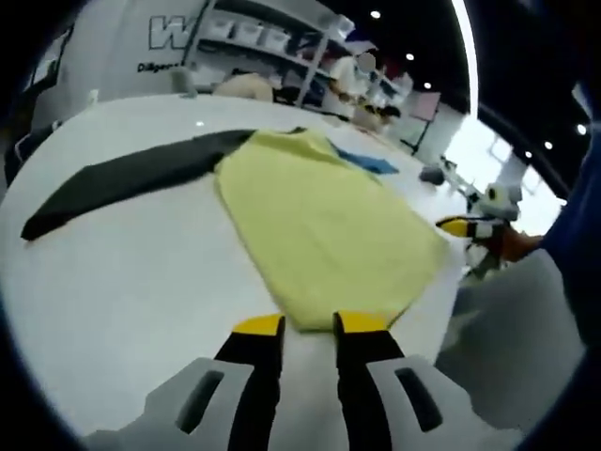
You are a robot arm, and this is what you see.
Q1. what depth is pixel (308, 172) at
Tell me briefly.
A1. Roughly 34.1 cm.

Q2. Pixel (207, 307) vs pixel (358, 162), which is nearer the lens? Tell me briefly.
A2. Pixel (207, 307) is closer.

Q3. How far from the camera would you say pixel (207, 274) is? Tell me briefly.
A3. Estimated at 13.7 cm.

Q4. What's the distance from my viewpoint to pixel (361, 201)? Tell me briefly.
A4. I'd estimate 33.0 cm.

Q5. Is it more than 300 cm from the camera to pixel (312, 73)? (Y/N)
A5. N

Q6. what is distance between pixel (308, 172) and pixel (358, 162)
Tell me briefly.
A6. Around 23.5 cm, point to point.

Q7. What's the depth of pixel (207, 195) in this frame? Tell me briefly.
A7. 20.5 cm from the camera.

